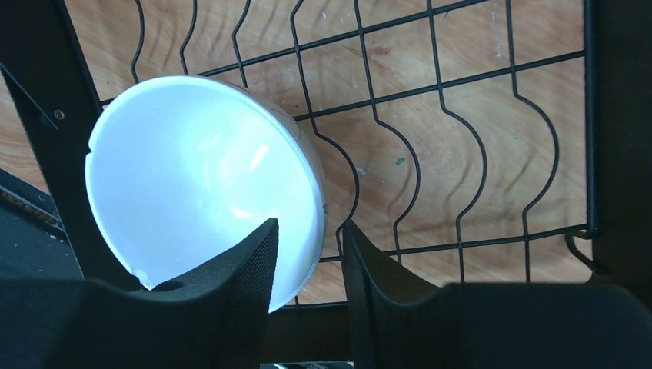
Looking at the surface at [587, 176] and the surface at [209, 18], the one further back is the surface at [209, 18].
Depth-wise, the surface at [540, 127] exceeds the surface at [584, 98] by 1.0 inches.
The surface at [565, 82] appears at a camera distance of 7.1 inches.
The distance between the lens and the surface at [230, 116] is 6.6 inches.
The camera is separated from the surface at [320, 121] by 8.3 inches.
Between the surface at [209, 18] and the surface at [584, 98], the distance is 8.5 inches.
